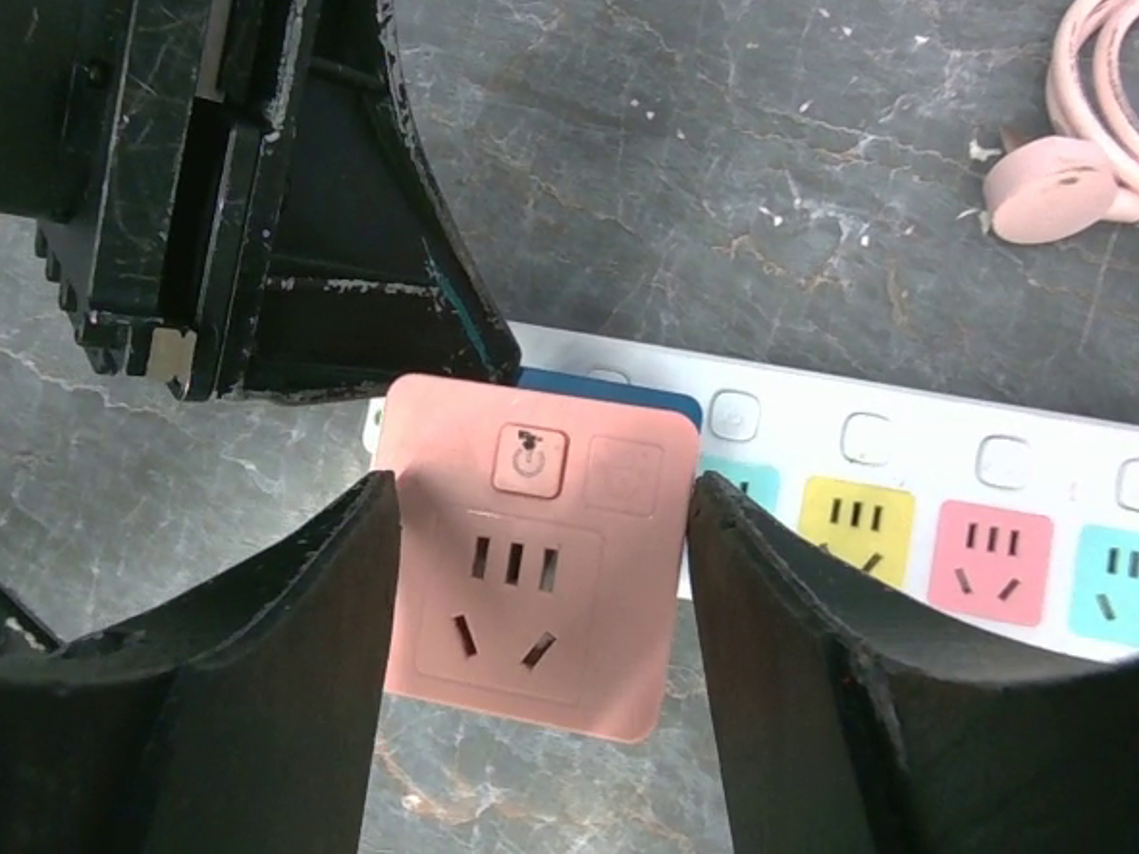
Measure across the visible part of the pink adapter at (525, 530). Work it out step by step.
Real span ≈ 5.8 cm
Endpoints: (499, 713), (546, 393)
Apparent span = √((546 − 499)² + (713 − 393)²) = 323 px
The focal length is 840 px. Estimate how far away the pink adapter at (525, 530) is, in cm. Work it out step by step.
Depth = focal length × real span / apparent span = 840 × 5.8 / 323 = 15.1 cm
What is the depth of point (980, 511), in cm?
25.6
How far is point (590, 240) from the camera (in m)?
0.306
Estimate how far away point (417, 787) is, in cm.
29.5
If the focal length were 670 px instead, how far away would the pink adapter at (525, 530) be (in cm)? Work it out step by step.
Depth = focal length × real span / apparent span = 670 × 5.8 / 323 = 12.0 cm
